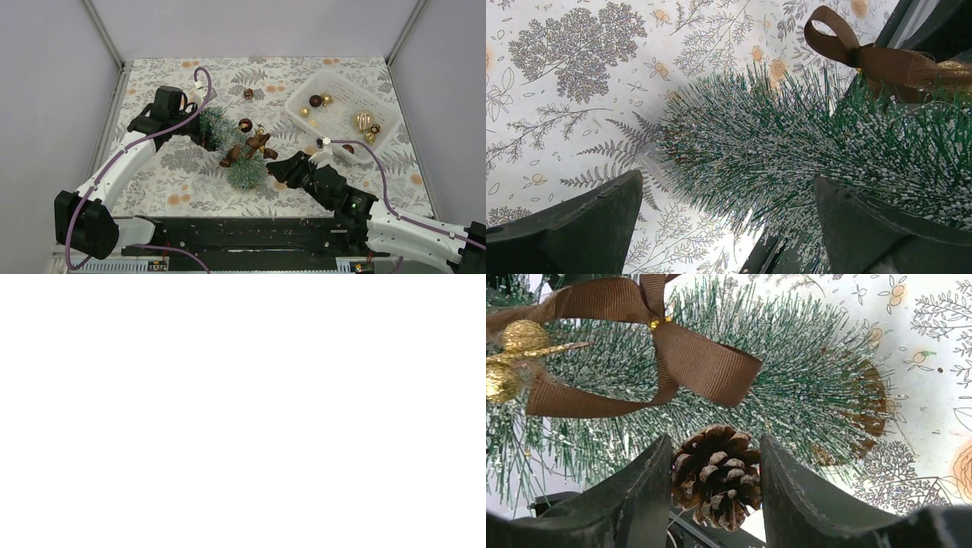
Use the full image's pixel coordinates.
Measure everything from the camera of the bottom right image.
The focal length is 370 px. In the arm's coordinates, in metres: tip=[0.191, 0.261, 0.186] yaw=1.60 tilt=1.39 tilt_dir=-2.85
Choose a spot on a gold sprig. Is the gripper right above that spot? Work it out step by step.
Gold sprig: pixel (504, 354)
Where the gripper would land: (713, 446)
Error right in the image ≈ -0.008 m
Error up in the image ≈ 0.022 m
Image right, in the arm's axes = (cos(yaw), sin(yaw)) = (cos(1.60), sin(1.60)) = (-0.029, 1.000)
Image up, in the arm's axes = (-sin(yaw), cos(yaw)) = (-1.000, -0.029)
Move = error right × image right + error up × image up = -0.008 × (-0.029, 1.000) + 0.022 × (-1.000, -0.029) = (-0.022, -0.009) m
Goal = tip + move = (0.191, 0.261) + (-0.022, -0.009) = (0.169, 0.252) m
Length of the move = √((-0.022)² + (-0.009)²) = 0.024 m
Lined up (within 0.02 m)? 0.024 ≥ 0.02, so no
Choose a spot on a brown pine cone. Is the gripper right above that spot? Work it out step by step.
Brown pine cone: pixel (715, 475)
Where the gripper would land: (713, 446)
Error right in the image ≈ 0.005 m
Error up in the image ≈ -0.012 m
Image right, in the arm's axes = (cos(yaw), sin(yaw)) = (cos(1.60), sin(1.60)) = (-0.029, 1.000)
Image up, in the arm's axes = (-sin(yaw), cos(yaw)) = (-1.000, -0.029)
Move = error right × image right + error up × image up = 0.005 × (-0.029, 1.000) + (-0.012) × (-1.000, -0.029) = (0.012, 0.005) m
Goal = tip + move = (0.191, 0.261) + (0.012, 0.005) = (0.203, 0.266) m
Length of the move = √(0.012² + 0.005²) = 0.013 m
Lined up (within 0.02 m)? 0.013 < 0.02, so yes
